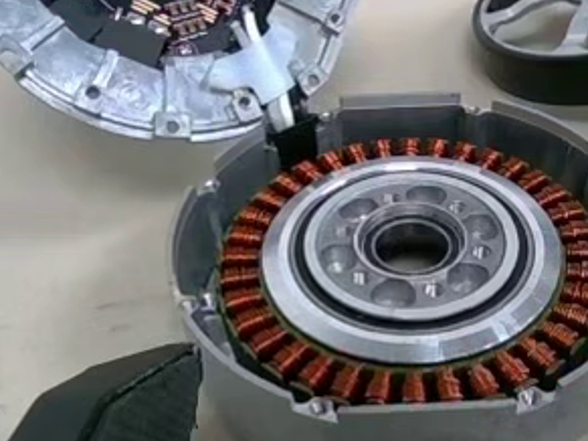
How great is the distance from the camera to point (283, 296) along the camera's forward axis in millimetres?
144

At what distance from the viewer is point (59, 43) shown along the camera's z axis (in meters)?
0.171

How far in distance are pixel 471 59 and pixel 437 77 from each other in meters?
0.014

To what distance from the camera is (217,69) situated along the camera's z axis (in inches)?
6.95

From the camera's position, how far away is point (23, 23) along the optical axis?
17.0 centimetres

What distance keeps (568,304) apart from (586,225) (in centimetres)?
2.3

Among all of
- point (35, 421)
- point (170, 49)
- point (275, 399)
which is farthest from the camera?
point (170, 49)

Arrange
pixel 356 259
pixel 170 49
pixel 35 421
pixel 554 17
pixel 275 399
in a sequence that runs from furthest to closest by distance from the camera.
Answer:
pixel 554 17, pixel 170 49, pixel 356 259, pixel 275 399, pixel 35 421

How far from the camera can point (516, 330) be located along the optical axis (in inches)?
5.21

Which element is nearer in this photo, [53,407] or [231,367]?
[53,407]

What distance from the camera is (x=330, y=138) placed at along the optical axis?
0.182 metres

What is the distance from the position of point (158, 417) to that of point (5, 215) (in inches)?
5.07

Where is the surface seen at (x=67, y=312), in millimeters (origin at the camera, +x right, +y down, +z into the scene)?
(-48, 20, 177)

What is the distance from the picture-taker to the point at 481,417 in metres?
0.115

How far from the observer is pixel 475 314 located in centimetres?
13.7

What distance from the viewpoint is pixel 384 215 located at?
0.158 metres

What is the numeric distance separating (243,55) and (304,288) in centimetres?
5.9

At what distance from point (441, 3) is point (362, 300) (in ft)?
0.487

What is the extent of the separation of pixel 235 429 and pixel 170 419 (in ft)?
0.184

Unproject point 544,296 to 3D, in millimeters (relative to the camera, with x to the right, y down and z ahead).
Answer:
(44, 13, 137)

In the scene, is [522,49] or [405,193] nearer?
[405,193]

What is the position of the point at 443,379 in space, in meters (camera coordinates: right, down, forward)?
(0.024, 0.026, 0.126)
